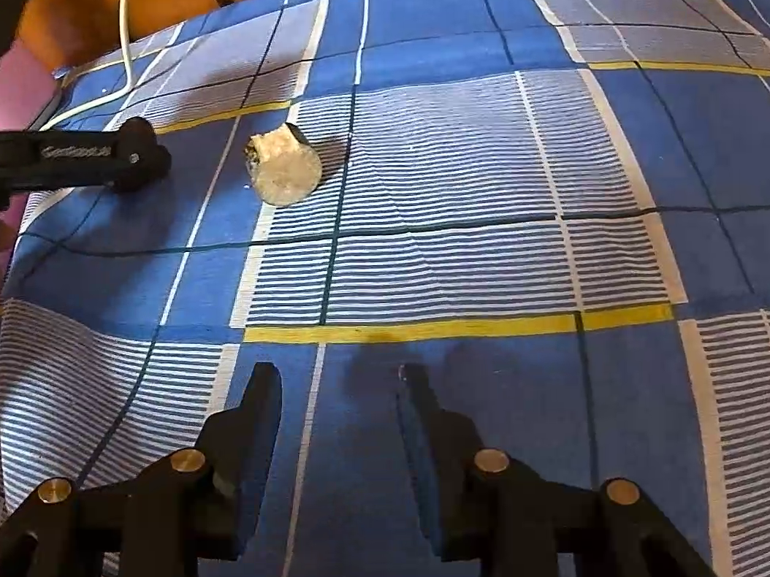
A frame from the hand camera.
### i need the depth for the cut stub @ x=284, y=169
19.6 centimetres

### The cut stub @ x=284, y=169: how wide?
3.2 centimetres

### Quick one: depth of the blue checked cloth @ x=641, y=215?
14.9 centimetres

